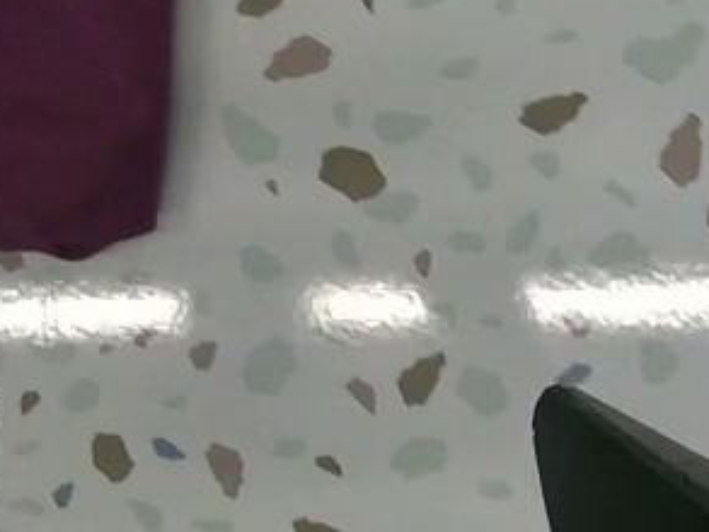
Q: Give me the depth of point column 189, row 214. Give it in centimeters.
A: 30.1 centimeters
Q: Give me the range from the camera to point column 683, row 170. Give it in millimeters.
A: 289 millimeters
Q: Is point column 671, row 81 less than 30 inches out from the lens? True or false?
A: true
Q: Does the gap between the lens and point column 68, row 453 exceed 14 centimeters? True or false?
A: true
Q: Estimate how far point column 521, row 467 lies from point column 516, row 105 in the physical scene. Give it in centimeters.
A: 11.8 centimeters
